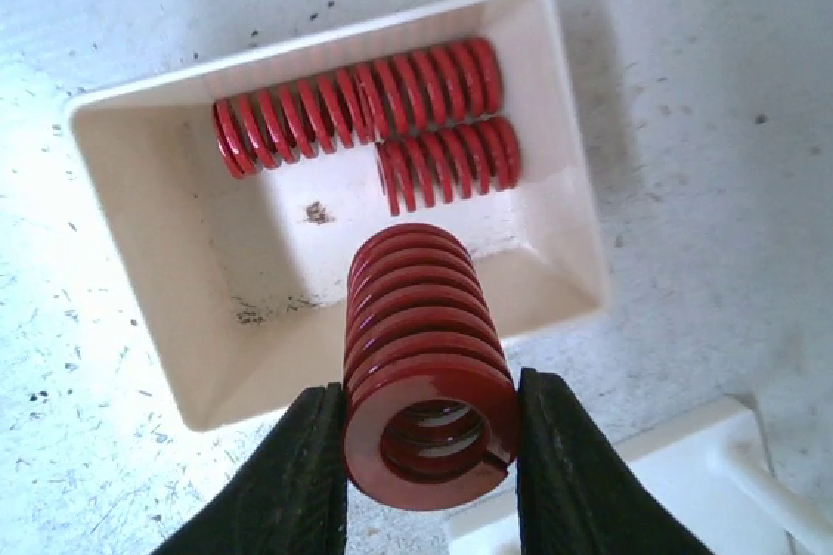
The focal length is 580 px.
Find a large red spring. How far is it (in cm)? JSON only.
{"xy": [430, 430], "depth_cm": 10.0}
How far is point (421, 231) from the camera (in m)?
0.13
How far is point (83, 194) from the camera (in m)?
0.22
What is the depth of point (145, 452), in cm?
24.8
